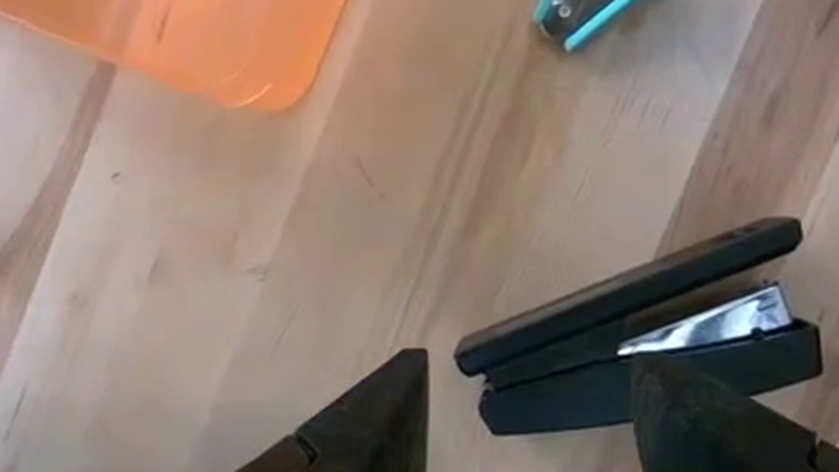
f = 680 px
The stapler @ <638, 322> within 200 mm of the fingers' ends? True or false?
true
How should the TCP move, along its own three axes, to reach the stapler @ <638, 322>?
46 mm right; 37 mm down; 113 mm forward
